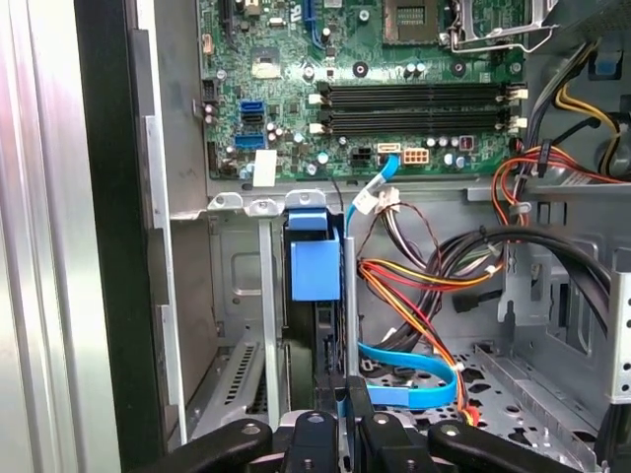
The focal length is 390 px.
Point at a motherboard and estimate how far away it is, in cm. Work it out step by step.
Position in the image: (333, 86)
Edge pixels: (202, 90), (523, 90)
Apparent span = 523 − 202 = 321 px
True span ≈ 23.3 cm
Depth = focal length × true span ÷ apparent span = 390 × 23.3 ÷ 321 = 28.3 cm
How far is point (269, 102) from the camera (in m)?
0.294
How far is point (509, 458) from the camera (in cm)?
9.4
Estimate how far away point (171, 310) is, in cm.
16.1
